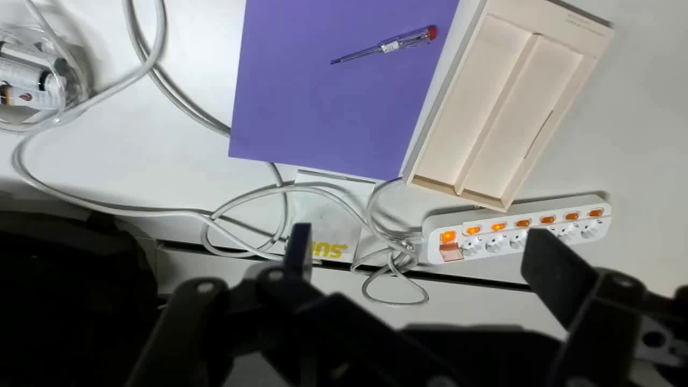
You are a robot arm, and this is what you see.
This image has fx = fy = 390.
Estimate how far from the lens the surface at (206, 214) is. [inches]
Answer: The surface at (206, 214) sits about 24.4 in away.
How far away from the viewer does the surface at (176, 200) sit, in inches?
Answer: Close to 23.7 in.
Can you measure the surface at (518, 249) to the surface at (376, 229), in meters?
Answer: I get 0.255 m.
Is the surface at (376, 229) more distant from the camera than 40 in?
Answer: No
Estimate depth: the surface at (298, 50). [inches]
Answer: 20.1 in from the camera.
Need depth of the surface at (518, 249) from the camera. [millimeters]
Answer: About 686 mm.
